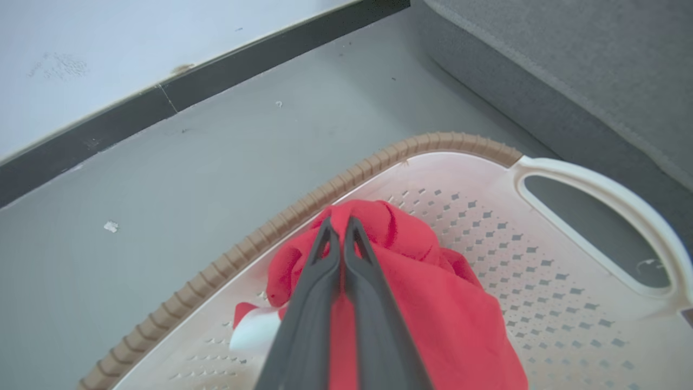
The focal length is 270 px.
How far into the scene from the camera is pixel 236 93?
0.383 metres

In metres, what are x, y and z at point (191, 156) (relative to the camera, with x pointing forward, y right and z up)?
(0.330, -0.196, 0.037)

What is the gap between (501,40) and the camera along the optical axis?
0.239 meters

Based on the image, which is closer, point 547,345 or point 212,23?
point 547,345

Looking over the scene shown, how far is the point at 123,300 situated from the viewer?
9.88 inches

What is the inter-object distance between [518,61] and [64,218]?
50.4cm

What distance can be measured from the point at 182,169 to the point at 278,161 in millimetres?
116

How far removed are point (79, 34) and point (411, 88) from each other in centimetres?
39.8

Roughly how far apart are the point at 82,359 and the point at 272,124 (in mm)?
316

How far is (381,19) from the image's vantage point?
1.600 feet

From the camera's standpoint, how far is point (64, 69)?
0.248m

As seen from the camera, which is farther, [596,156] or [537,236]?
[596,156]

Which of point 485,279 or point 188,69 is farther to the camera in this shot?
point 188,69

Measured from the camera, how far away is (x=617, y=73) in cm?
18.5

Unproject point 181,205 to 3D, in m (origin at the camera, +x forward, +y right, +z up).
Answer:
(0.300, -0.190, -0.022)

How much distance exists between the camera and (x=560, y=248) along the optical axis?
0.489 ft

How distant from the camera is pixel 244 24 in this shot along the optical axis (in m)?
0.338

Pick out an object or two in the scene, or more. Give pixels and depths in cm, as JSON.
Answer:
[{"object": "small white scrap", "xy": [111, 226], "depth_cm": 28.3}]
